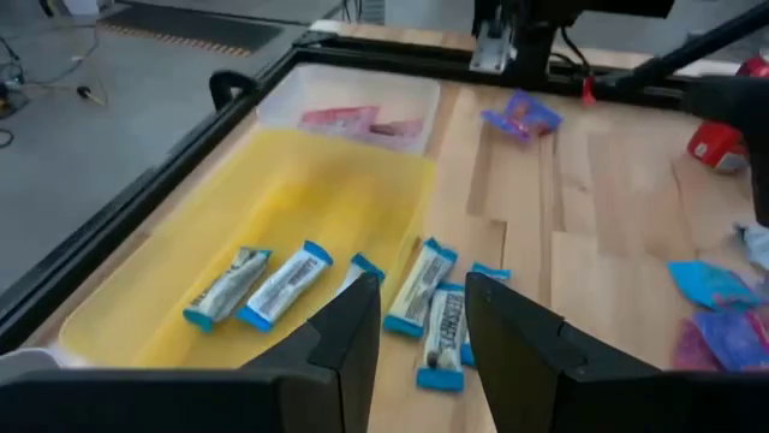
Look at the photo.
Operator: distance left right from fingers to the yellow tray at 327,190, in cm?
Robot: 7.7 cm left
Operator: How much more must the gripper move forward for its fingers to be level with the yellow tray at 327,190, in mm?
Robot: 313 mm
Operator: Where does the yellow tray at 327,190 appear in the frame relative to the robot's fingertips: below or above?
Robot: above
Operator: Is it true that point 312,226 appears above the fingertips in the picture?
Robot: yes
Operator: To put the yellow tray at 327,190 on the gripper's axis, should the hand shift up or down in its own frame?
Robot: down
